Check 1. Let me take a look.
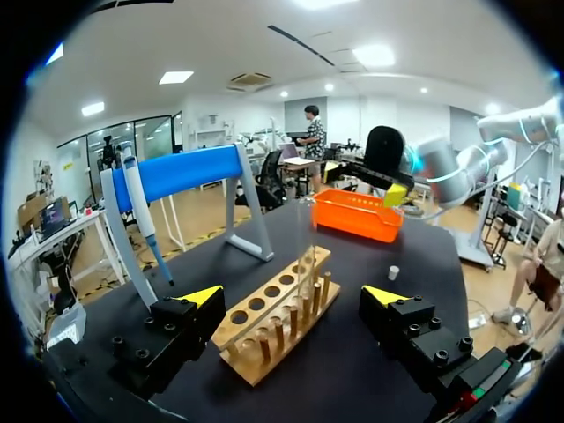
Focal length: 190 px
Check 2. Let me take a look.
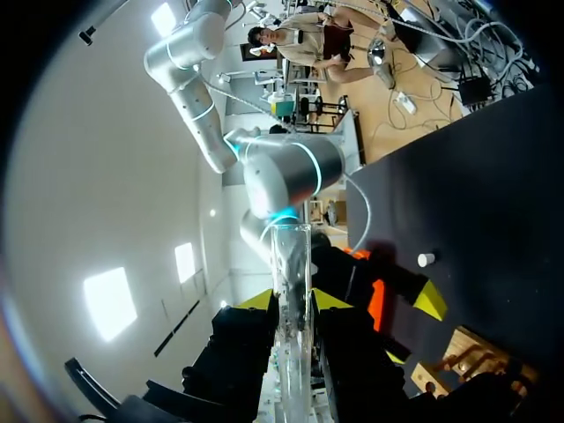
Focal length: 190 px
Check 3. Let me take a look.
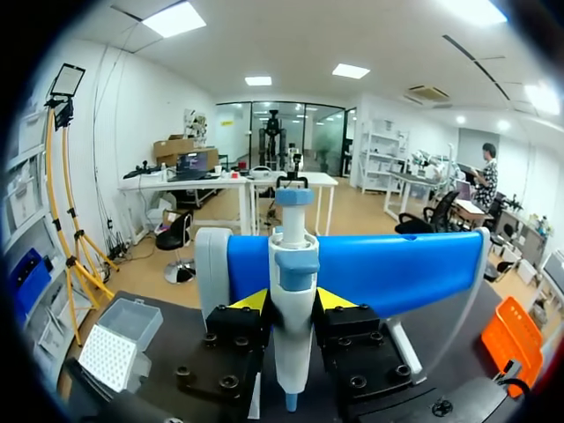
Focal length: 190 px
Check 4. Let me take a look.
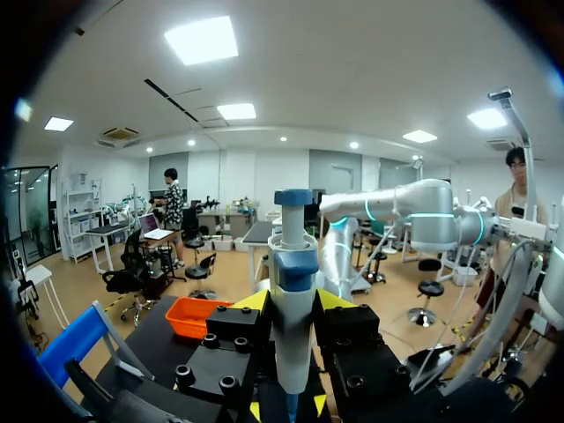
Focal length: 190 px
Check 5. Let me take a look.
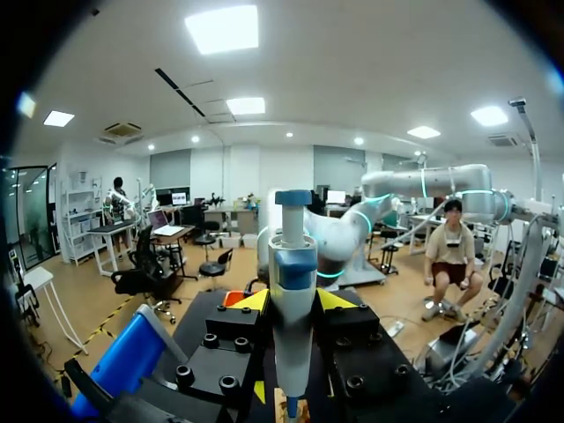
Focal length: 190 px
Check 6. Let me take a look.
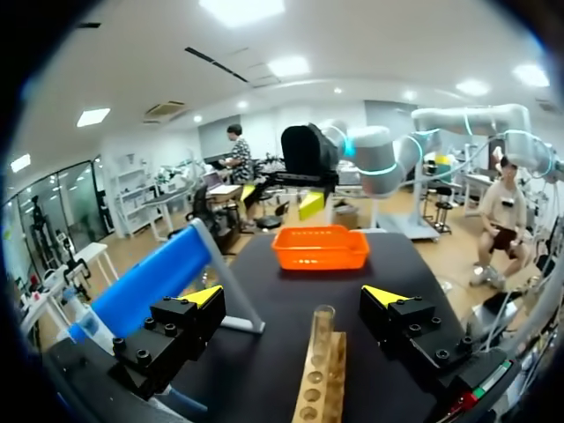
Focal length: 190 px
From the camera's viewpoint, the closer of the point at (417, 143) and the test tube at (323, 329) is the test tube at (323, 329).
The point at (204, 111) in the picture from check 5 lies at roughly 2.66 meters from the camera.
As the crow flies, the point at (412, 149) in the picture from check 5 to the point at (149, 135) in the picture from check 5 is 6.99 meters.
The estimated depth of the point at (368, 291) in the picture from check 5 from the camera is 2.08 meters.
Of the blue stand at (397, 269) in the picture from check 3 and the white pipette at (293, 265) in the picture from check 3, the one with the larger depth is the blue stand.
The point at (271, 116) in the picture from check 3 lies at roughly 2.63 meters from the camera.
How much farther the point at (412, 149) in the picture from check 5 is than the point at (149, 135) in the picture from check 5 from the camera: 1.31 meters.
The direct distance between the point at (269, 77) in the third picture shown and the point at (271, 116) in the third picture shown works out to 1.68 meters.
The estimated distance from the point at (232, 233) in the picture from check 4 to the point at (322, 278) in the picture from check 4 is 3.75 meters.
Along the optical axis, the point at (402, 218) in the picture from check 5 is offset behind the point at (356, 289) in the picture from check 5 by 1.82 meters.
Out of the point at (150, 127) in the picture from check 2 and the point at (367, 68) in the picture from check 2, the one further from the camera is the point at (150, 127) in the picture from check 2.
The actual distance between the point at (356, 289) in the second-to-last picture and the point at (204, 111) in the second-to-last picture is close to 3.69 meters.
